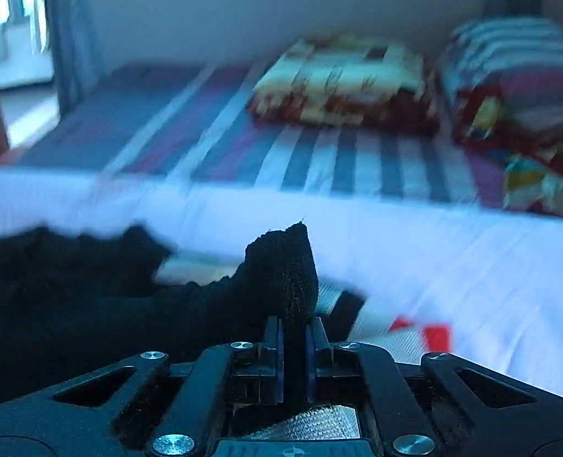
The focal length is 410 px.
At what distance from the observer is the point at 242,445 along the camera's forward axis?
0.058m

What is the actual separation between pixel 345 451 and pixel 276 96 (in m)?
1.030

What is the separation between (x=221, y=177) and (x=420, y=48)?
1.044 meters

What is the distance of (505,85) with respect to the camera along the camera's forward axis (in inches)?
35.91

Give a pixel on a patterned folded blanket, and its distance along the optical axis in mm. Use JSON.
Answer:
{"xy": [343, 85], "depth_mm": 967}

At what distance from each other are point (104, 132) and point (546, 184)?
1.156m

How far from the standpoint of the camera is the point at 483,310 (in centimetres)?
20.7

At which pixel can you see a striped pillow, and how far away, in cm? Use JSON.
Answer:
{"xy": [530, 74], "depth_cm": 87.4}

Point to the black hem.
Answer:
(284, 271)

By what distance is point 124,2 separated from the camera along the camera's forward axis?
1.457 m

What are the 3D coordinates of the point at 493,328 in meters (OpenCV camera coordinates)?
(0.115, 0.055, 0.197)

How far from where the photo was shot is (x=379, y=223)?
0.271 m

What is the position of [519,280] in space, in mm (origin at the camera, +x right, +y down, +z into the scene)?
(150, 33, 225)

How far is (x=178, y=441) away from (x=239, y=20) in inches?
65.20

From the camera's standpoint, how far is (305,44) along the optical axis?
131.3 centimetres

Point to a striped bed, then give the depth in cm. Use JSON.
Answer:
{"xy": [294, 156], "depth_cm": 91.7}

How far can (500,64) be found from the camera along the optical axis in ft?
3.091

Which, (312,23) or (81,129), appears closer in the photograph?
(81,129)

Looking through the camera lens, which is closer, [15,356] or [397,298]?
[15,356]

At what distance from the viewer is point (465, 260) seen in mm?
240
